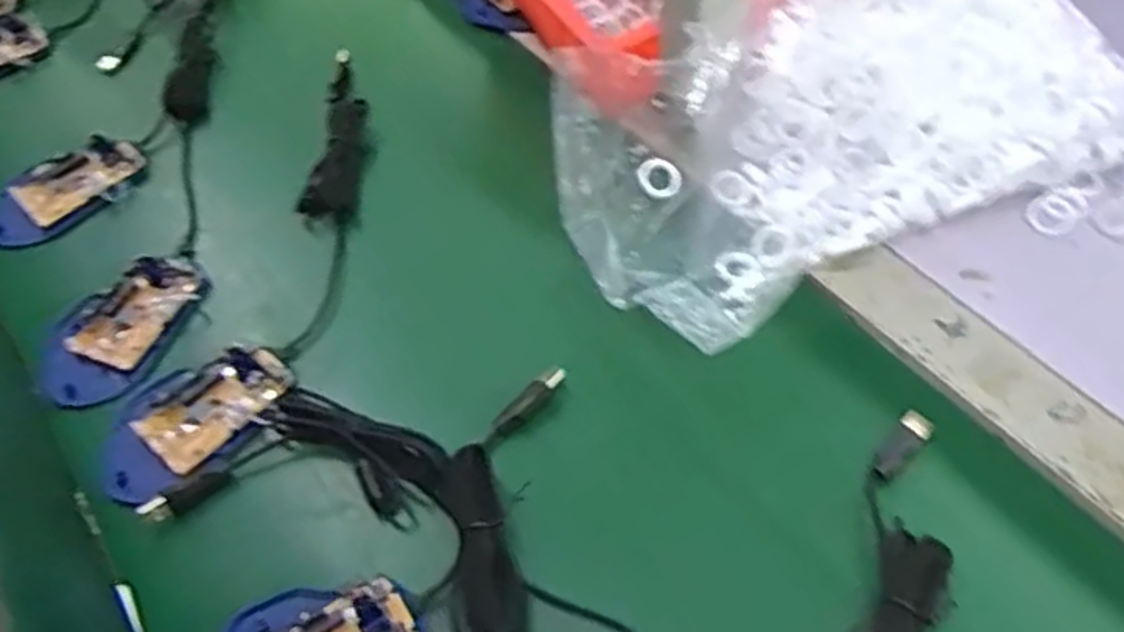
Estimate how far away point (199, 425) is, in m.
0.485
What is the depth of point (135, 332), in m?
0.530
